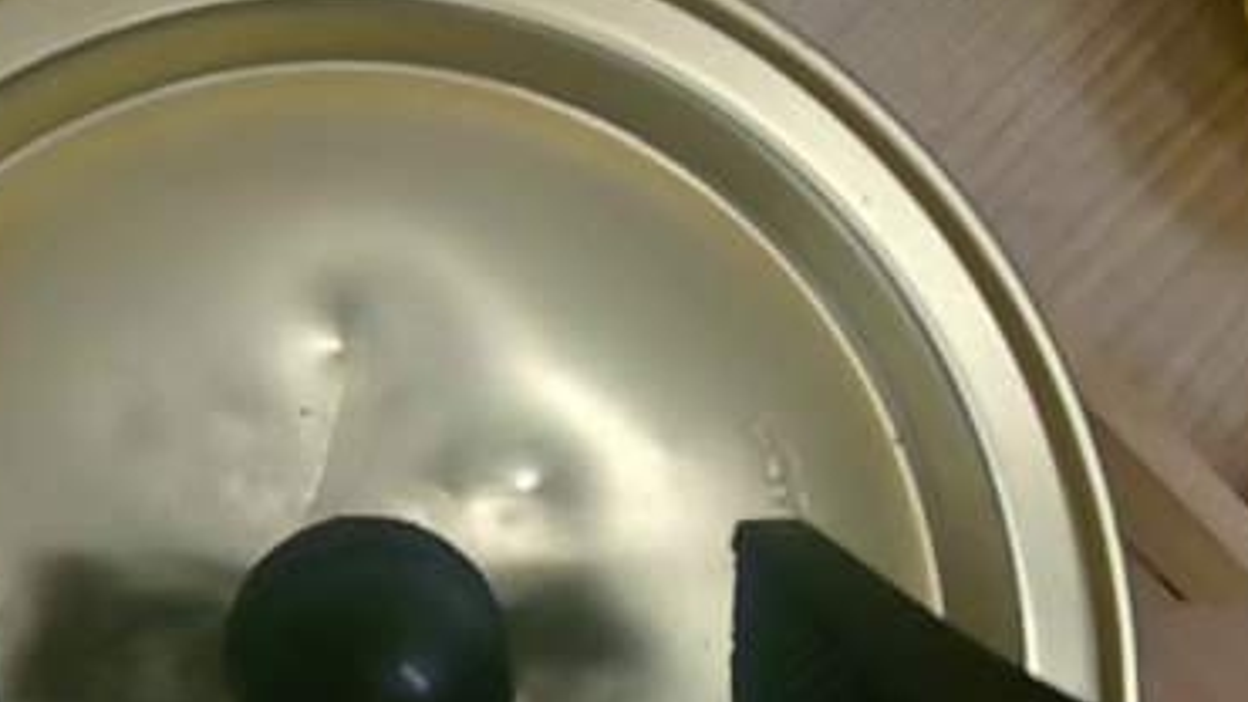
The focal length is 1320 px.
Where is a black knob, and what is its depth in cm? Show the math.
Pixel: (365, 632)
Edge pixels: (227, 680), (511, 680)
Apparent size = 511 - 227 = 284 px
True size ≈ 2.4 cm
Depth = focal length × true size / apparent size = 1320 × 2.4 / 284 = 11.2 cm
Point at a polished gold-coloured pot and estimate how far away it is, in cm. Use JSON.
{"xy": [224, 221], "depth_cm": 14.0}
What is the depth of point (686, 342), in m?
0.15
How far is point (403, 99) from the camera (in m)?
0.15
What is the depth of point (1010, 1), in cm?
23.3
